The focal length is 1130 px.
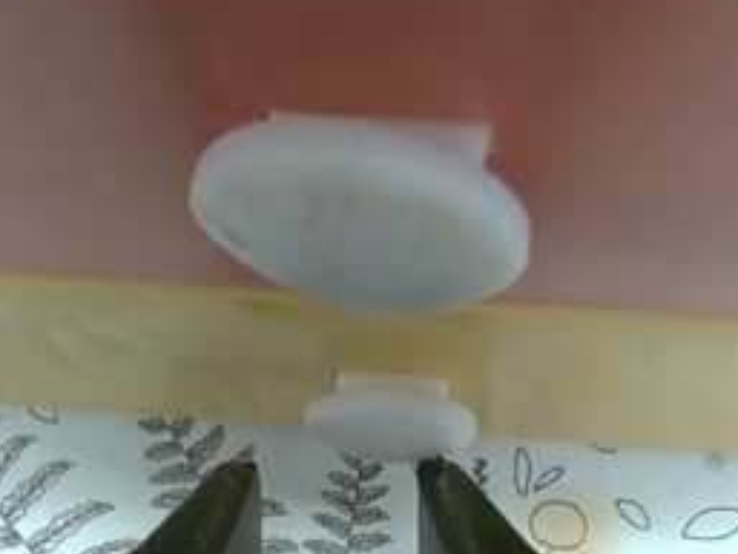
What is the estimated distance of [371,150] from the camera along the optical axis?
3.11 inches

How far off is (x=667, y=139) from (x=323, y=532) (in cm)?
11.3

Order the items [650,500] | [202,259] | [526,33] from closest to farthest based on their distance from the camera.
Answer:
[526,33]
[202,259]
[650,500]

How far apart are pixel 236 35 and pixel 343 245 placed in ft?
0.062

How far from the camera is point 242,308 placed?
0.120 metres

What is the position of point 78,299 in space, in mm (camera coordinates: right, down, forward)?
(-32, 3, 124)

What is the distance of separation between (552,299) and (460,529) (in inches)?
1.00

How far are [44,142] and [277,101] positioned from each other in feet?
0.069

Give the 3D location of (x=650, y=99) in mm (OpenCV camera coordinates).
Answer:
(19, -12, 76)

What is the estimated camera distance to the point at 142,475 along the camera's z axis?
18.1cm

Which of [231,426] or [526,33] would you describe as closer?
[526,33]

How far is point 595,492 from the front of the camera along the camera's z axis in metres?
0.179

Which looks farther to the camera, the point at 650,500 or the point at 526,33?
the point at 650,500

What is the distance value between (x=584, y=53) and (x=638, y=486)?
120mm

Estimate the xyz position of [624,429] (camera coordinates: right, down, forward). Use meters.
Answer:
(0.036, 0.022, 0.160)

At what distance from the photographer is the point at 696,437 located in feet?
0.526

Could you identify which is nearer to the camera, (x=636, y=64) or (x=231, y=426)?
(x=636, y=64)

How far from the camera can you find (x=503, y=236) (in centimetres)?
8.4

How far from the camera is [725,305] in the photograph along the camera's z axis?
107mm

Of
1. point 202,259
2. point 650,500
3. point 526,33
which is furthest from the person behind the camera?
point 650,500

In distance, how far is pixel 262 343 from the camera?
13.3 centimetres

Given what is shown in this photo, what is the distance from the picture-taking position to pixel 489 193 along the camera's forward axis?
82mm
